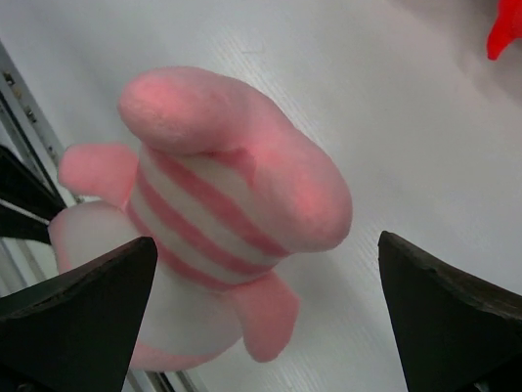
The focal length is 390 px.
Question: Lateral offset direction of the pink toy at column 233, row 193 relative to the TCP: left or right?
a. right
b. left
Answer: b

